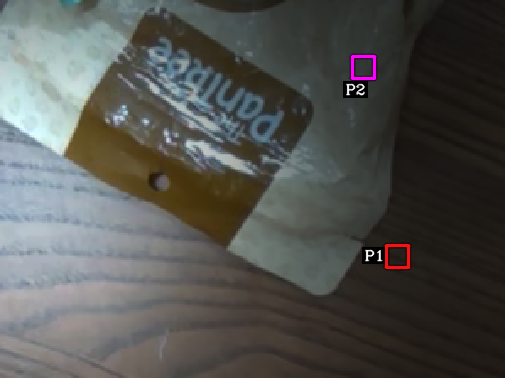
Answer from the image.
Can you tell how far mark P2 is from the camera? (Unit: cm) 21.4 centimetres
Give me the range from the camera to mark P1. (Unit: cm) 25.0 centimetres
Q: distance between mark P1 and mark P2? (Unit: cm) 7.9 centimetres
